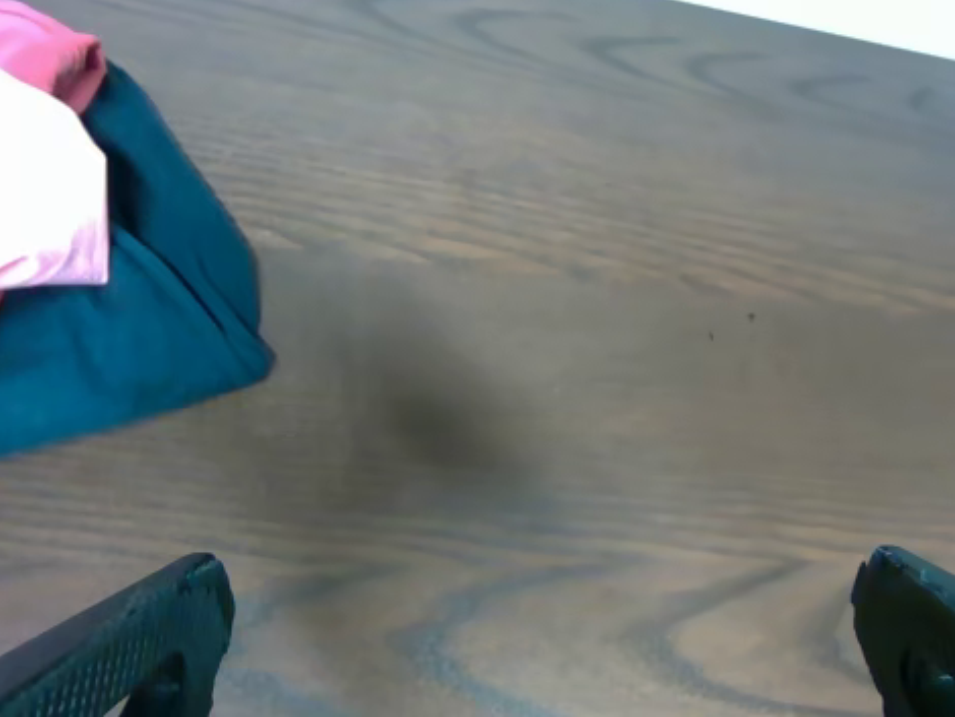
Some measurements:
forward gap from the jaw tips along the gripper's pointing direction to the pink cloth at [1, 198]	0.167 metres
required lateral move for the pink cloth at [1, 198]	Left
